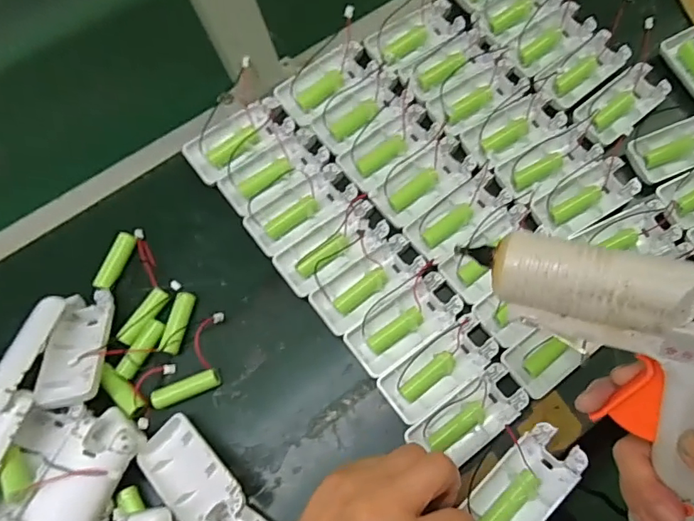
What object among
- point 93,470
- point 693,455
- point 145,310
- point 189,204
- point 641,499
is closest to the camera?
point 693,455

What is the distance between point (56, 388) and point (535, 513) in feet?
1.17

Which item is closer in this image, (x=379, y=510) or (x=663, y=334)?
(x=663, y=334)

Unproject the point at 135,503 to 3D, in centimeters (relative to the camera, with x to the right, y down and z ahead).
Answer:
(-15.2, 18.0, 37.5)

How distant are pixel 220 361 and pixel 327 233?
136mm

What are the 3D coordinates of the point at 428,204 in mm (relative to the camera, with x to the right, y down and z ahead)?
(74, -47, 439)

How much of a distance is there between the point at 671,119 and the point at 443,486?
38.2 centimetres

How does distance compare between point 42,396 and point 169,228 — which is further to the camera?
point 169,228

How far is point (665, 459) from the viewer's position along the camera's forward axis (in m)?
0.24

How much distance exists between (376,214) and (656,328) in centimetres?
26.4

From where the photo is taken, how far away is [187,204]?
0.48 m

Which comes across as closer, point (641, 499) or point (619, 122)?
point (641, 499)

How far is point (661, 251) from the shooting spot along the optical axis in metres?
0.39

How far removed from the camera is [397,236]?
425 millimetres

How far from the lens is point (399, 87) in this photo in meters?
0.48

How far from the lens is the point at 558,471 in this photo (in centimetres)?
30.3

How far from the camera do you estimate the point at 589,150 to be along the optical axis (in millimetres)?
429

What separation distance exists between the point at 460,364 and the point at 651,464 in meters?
0.16

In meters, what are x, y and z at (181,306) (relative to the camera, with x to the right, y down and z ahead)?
(-0.131, 0.040, 0.431)

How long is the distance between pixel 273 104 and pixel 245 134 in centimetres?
3.8

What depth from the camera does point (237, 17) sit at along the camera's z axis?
422 millimetres

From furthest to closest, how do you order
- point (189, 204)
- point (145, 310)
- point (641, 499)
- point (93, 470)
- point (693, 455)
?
1. point (189, 204)
2. point (145, 310)
3. point (93, 470)
4. point (641, 499)
5. point (693, 455)

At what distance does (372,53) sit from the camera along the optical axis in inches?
19.50
